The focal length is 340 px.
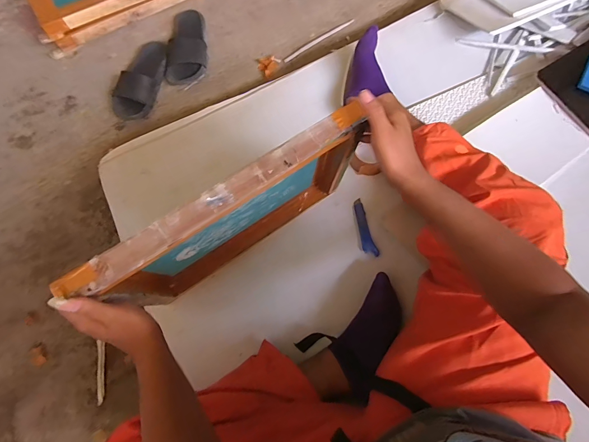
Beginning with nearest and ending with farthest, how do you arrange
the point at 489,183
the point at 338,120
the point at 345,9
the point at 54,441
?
the point at 338,120
the point at 489,183
the point at 54,441
the point at 345,9

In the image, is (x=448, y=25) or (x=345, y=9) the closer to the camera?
(x=448, y=25)

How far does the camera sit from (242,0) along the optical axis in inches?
43.05

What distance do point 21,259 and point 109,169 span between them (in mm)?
324

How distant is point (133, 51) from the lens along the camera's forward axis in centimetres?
101.9

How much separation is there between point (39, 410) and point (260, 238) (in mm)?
583

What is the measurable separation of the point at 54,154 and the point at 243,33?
0.644 meters

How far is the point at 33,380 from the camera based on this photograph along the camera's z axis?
765 mm

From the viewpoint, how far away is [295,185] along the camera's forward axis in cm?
66.3

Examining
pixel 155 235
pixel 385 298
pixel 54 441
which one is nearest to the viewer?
pixel 155 235

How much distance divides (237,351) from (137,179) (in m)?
0.461

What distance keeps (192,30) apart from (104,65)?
27.4 cm

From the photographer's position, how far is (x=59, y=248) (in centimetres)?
87.5

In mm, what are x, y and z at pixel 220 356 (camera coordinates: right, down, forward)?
(-148, 272, 691)

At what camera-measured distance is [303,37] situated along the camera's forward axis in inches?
41.20

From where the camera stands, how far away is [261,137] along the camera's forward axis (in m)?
0.887

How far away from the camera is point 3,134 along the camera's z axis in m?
0.963

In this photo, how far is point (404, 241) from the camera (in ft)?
2.390

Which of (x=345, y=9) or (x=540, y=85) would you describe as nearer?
(x=540, y=85)

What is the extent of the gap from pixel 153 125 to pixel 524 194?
0.910 meters

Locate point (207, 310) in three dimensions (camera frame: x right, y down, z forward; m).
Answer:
(-0.182, 0.189, 0.725)

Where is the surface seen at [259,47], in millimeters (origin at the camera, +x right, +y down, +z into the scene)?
(-106, -537, 1045)

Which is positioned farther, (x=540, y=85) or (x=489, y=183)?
(x=540, y=85)
